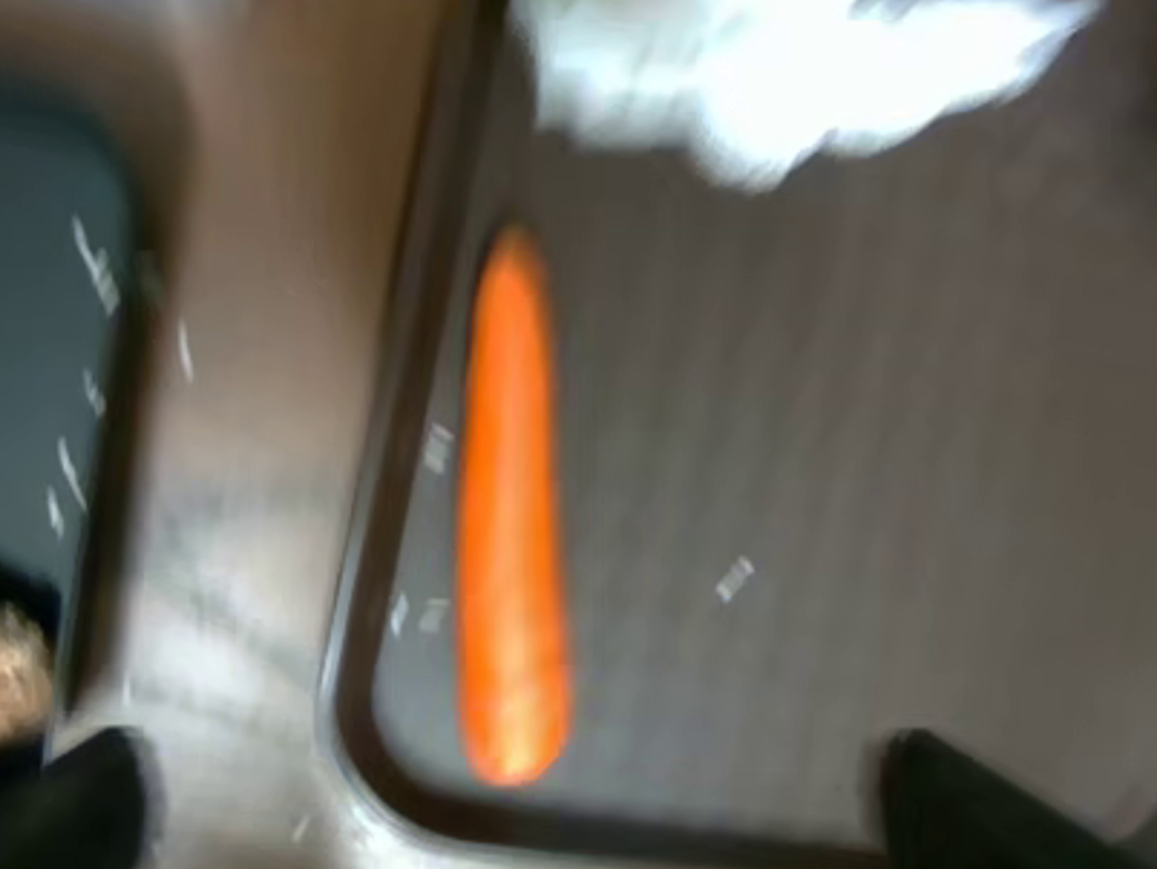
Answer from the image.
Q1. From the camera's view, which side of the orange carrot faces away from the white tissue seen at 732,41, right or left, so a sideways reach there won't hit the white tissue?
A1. left

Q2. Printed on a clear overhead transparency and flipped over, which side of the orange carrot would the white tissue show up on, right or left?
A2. left

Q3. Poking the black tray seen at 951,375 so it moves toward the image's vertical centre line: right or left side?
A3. right

